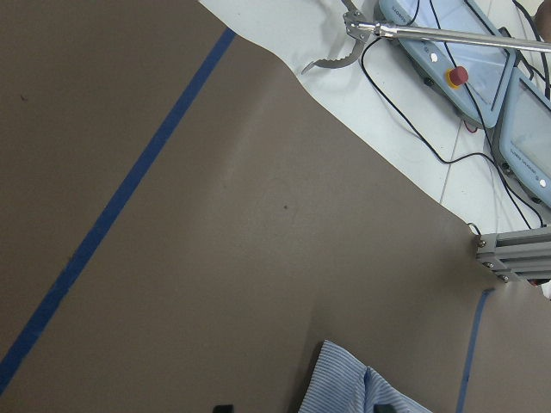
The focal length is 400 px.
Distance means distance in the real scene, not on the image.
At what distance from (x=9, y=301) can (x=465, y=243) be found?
1.465 ft

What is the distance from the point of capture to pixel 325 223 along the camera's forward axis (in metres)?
0.372

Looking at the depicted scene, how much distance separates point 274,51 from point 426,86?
0.294 meters

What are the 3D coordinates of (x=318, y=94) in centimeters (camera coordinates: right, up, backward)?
(5.8, 15.4, -53.7)

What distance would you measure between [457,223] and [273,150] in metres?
0.252

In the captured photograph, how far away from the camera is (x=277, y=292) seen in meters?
0.333

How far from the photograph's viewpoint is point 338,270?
37.0 cm

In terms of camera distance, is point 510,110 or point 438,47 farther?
point 510,110

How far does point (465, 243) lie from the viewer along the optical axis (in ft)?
1.542

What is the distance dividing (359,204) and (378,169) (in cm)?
5.0

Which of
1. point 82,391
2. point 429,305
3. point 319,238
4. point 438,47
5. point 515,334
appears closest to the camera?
point 82,391

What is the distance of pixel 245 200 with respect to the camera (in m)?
0.333

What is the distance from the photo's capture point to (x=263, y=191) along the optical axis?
344 mm

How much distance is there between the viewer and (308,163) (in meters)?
0.375

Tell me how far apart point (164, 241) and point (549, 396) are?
526mm

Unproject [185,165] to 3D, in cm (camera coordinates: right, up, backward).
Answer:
(-7.0, 3.4, -31.1)

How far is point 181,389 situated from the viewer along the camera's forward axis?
0.916 feet

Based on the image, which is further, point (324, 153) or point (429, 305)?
point (429, 305)

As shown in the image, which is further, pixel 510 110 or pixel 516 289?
pixel 510 110

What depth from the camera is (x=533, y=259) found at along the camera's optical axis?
0.429 meters

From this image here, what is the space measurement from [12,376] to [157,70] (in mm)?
231

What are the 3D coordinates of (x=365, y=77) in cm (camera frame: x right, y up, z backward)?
(13.2, 19.5, -59.1)

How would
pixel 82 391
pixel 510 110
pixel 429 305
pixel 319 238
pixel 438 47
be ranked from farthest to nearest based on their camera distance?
pixel 510 110 → pixel 438 47 → pixel 429 305 → pixel 319 238 → pixel 82 391
